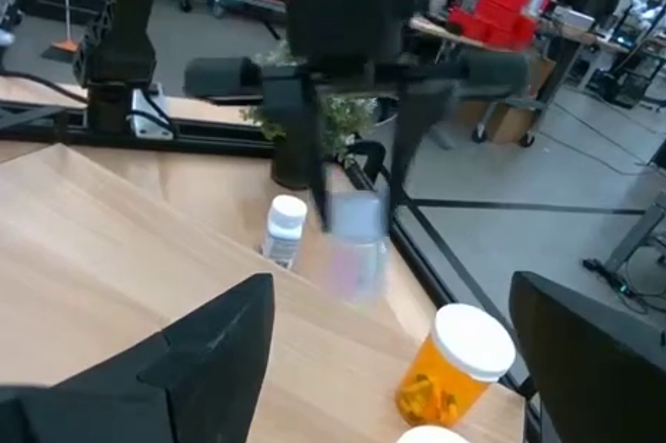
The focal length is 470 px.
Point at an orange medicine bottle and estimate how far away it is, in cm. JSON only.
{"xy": [467, 354], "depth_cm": 23.2}
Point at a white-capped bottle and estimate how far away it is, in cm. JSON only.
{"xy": [288, 207], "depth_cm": 51.2}
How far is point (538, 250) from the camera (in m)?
2.50
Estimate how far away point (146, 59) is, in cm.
58.1
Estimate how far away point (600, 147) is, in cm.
443.0
